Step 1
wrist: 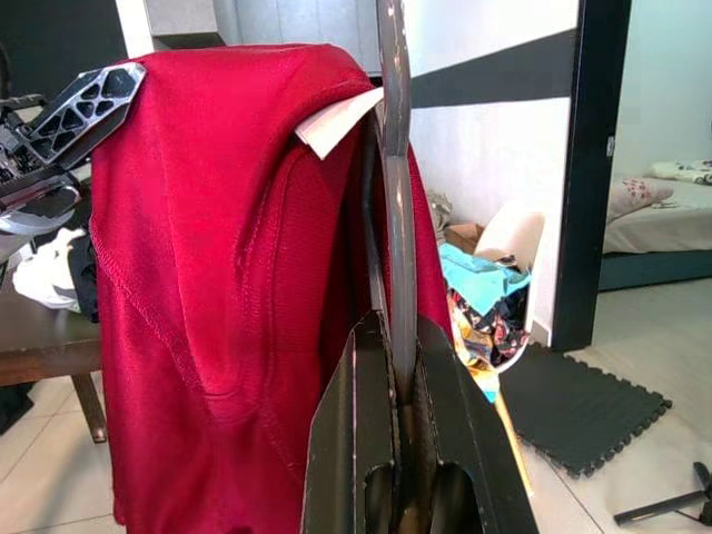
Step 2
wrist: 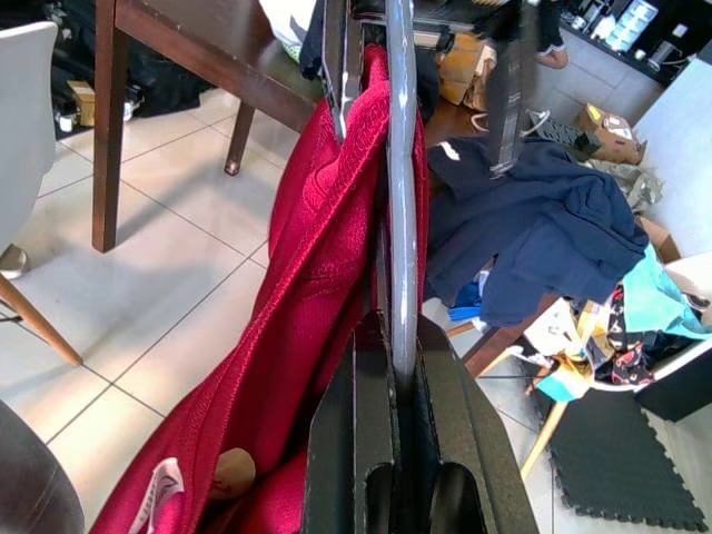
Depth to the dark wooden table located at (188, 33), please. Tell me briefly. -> Looks like 74.8 centimeters.
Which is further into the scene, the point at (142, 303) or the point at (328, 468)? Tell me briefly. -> Probably the point at (142, 303).
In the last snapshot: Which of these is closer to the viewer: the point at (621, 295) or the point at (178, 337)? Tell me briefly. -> The point at (621, 295), it seems.
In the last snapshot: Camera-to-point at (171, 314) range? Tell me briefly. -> Around 112.5 centimeters.
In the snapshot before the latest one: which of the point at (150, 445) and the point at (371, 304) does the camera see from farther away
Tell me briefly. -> The point at (150, 445) is the more distant one.
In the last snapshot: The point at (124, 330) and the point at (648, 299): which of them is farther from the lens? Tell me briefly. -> The point at (124, 330) sits farther back.
